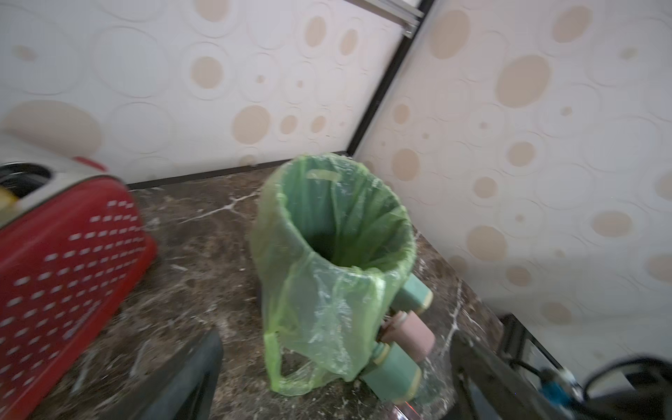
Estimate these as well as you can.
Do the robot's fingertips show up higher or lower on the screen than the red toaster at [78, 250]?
lower
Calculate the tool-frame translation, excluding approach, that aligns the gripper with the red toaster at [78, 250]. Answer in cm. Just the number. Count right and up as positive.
-26.5, -5.7
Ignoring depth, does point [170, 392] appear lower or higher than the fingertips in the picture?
lower
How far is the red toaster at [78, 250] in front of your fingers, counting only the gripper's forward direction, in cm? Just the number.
13.7
